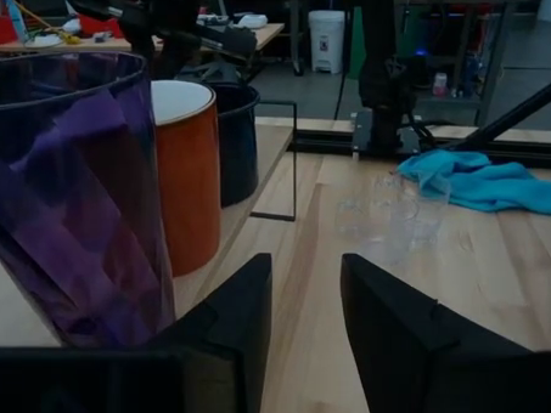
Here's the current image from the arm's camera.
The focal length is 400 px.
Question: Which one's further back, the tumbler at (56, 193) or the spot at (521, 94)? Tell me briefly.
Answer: Looks like the spot at (521, 94).

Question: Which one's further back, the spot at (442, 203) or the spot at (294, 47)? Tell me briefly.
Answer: Looks like the spot at (294, 47).

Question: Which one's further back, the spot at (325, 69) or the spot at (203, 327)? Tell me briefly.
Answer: Looks like the spot at (325, 69).

